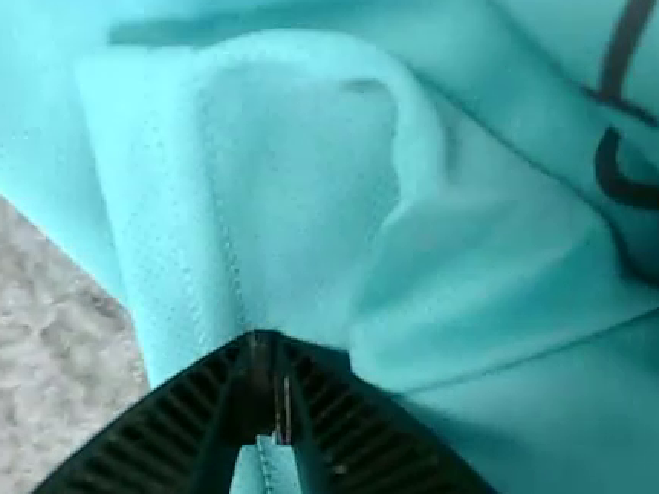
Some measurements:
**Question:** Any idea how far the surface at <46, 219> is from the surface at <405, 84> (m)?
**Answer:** 0.057 m

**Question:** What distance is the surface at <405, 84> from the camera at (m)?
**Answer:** 0.098 m

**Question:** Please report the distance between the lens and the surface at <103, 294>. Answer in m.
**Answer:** 0.111 m

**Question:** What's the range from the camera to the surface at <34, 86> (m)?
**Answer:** 0.097 m

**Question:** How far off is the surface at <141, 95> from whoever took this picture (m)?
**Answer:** 0.097 m

